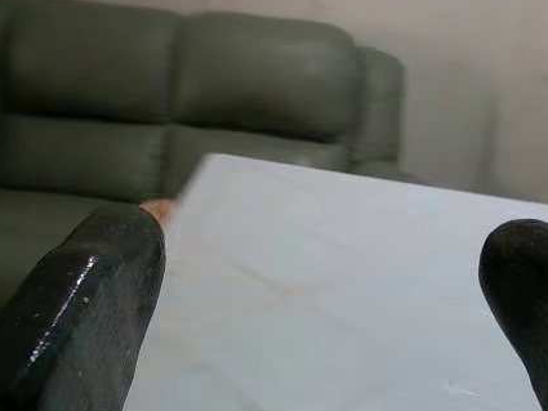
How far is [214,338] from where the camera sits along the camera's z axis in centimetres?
35.3

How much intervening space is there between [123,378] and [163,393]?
231 mm

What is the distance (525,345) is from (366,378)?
0.855 feet

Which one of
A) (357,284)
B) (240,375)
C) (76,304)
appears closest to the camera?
(76,304)

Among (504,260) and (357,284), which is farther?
(357,284)

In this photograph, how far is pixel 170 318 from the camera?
367mm

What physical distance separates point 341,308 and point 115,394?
0.34 meters

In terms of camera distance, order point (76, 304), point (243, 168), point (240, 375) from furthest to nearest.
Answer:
point (243, 168) → point (240, 375) → point (76, 304)

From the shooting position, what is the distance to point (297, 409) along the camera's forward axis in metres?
0.30

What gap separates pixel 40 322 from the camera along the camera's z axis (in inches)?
2.51

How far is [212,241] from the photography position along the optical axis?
495 mm

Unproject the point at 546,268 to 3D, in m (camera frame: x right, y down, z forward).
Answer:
(0.042, 0.010, 0.081)

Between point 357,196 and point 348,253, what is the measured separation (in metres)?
0.29

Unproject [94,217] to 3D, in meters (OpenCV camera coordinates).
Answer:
(-0.031, 0.002, 0.092)

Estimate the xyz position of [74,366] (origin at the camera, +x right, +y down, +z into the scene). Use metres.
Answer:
(-0.024, 0.020, 0.065)

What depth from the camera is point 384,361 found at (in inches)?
13.98

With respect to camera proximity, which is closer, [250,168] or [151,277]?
[151,277]

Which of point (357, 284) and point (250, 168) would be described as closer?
point (357, 284)

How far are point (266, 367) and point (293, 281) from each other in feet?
0.39

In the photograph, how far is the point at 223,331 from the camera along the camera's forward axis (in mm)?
363

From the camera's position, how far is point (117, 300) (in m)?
0.08

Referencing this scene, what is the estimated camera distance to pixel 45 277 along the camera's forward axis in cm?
7.2

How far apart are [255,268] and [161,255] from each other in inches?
14.14
